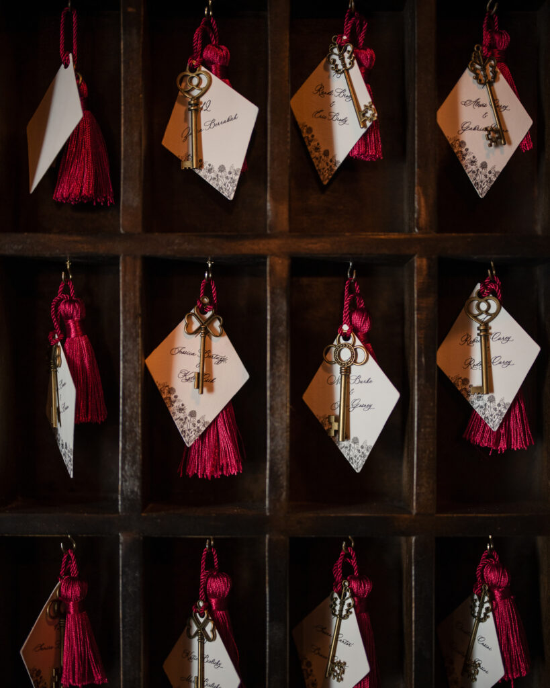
Actual length of the brass skeleton key at (344,364), please. [cm] Reply in plain English. Somewhere around 7.1 centimetres.
Actual length of the cream cardstock tag at (500,359), please. [cm] Reply in plain English. Somewhere around 9.2 centimetres.
How wide does the cream cardstock tag at (500,359) measure, in cm? Reply in plain English. Roughly 6.4 centimetres.
How much is the width of the red braided cord at (62,38), in cm? Reply in plain English. About 1.1 centimetres, judging by the image.
Does the brass skeleton key at (344,364) stretch wider than 1.5 centimetres? True or false? true
